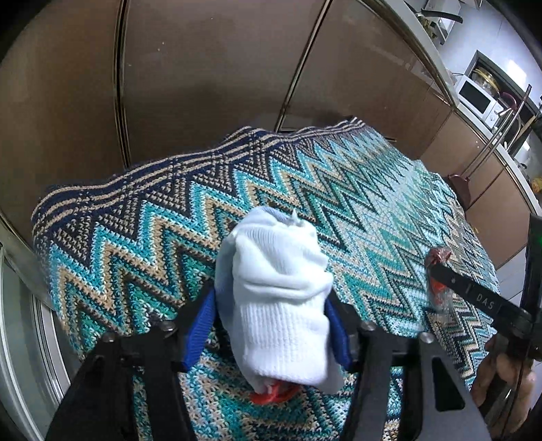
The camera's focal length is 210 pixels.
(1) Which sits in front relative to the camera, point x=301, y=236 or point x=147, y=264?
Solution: Point x=301, y=236.
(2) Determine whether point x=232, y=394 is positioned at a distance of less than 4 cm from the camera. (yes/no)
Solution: No.
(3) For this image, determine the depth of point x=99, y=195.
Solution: About 13.1 cm.
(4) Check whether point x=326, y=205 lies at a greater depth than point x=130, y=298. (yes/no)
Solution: Yes.
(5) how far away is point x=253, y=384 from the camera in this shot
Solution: About 7.5 cm.
